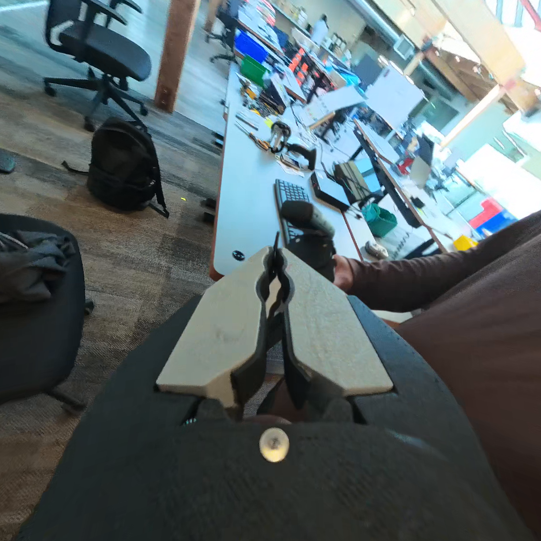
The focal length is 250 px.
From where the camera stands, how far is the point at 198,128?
257.7cm

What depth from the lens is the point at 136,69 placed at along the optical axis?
5.496 feet

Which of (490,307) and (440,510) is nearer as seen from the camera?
(440,510)

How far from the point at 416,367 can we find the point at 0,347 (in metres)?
0.785

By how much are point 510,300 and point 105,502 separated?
0.338 m

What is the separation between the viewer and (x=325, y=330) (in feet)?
0.262

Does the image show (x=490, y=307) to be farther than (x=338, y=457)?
Yes

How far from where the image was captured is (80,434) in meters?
0.056

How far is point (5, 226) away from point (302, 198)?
0.896 meters

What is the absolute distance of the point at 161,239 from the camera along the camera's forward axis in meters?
1.514

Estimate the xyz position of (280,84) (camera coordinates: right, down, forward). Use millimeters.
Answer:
(80, -1471, 1956)

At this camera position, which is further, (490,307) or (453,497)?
(490,307)

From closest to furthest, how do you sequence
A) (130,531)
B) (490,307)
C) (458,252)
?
1. (130,531)
2. (490,307)
3. (458,252)

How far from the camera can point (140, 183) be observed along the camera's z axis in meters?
1.407

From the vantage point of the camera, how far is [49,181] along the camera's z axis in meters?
1.376

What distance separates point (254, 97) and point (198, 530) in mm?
2161

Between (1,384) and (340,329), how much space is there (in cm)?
73.2

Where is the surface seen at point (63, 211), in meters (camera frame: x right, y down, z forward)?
(-1.070, -0.309, 1.311)

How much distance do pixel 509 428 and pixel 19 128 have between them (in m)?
2.320

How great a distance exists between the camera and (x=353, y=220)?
117.6 centimetres

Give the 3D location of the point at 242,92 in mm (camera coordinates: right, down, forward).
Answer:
(-192, -1246, 1738)

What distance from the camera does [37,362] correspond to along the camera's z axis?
557mm

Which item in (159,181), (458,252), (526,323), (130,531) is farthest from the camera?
(159,181)
